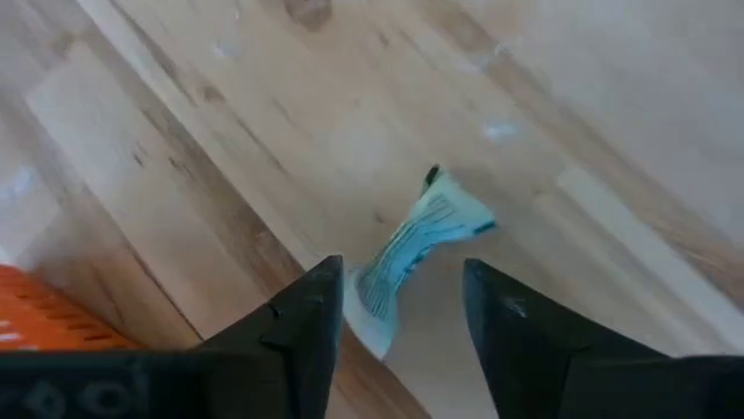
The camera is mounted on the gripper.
[INFO] axial distance tip to the orange bin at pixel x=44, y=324 (cm): 0.7
[INFO] the orange bin L-R distance from jaws (cm): 12.0 left
[INFO] the orange bin above/below tool axis (wrist cam) (cm): 2.2 down
